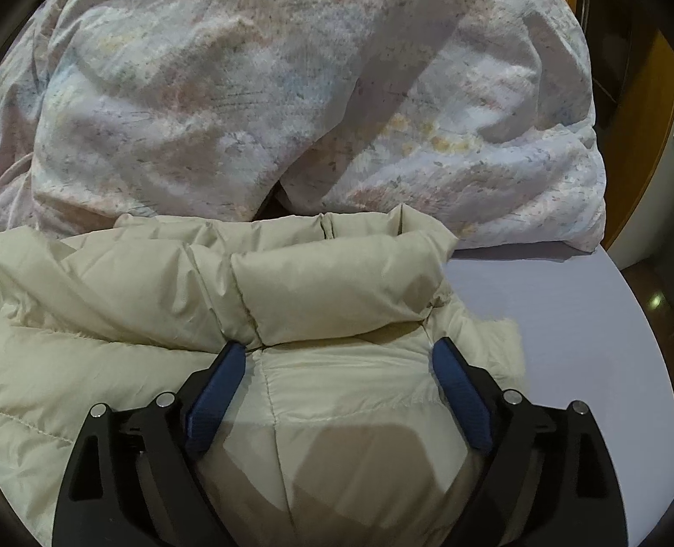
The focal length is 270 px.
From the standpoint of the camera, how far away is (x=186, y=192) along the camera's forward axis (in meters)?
0.12

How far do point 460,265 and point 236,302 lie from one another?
5.98 inches

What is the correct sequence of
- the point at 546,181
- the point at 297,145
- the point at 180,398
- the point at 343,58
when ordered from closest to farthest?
the point at 180,398 < the point at 343,58 < the point at 297,145 < the point at 546,181

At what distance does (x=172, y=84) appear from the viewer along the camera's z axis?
8.9cm

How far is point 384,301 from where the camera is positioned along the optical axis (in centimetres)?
10.2

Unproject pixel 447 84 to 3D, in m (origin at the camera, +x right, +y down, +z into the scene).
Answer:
(0.065, -0.111, 0.118)

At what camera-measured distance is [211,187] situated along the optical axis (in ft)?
0.42

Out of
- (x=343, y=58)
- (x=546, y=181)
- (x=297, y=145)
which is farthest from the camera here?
(x=546, y=181)

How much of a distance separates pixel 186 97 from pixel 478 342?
19.0 cm

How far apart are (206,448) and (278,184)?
13.3 centimetres

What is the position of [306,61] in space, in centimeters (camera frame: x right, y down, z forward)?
(-1.4, -9.6, 9.2)

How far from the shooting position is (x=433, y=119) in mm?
128

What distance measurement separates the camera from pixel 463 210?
14.8 centimetres

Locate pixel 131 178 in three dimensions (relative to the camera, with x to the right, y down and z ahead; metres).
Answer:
(-0.113, -0.051, 0.107)

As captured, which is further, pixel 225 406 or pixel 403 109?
pixel 403 109

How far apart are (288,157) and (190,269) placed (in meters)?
0.07

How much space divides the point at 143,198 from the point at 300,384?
0.13 m

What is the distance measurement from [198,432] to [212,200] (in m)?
0.12

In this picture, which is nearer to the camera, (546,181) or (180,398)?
(180,398)

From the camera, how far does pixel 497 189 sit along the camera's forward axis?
13.9 cm

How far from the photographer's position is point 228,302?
101 mm

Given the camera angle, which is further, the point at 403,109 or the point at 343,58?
the point at 403,109

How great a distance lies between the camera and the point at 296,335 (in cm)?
11.0
